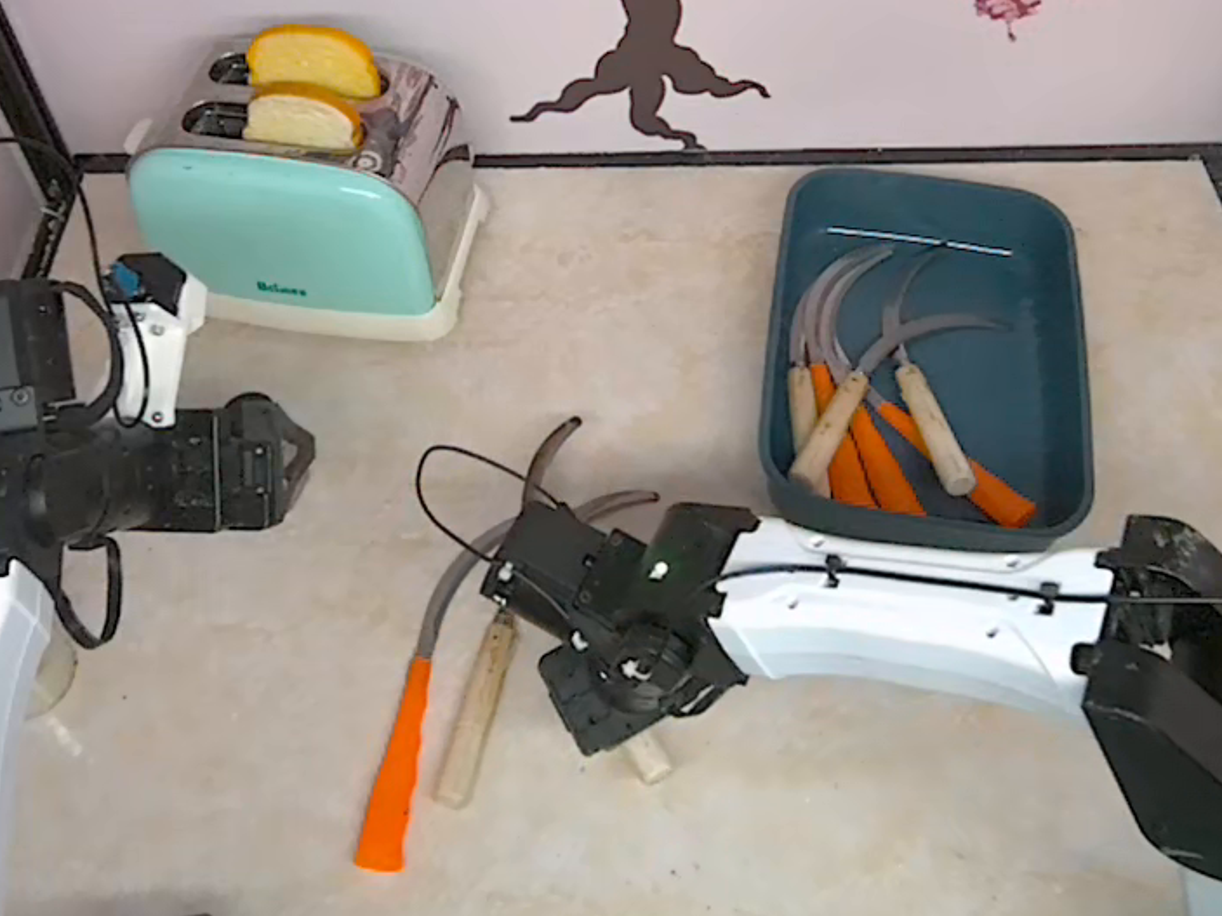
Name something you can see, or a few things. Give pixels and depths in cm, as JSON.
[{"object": "wooden handle sickle", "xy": [803, 372], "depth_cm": 105.4}, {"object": "pale bread slice", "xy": [305, 115], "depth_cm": 99.3}, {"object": "yellow bread slice", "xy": [278, 53], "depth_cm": 102.8}]
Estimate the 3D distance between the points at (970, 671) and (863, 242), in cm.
67.2
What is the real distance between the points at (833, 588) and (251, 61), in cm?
68.4
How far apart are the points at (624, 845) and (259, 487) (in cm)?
36.9
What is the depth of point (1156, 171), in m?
1.243
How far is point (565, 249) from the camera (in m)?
1.163
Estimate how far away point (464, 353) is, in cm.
109.4
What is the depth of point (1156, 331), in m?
1.112
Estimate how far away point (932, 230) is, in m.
1.153
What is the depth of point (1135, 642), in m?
0.523
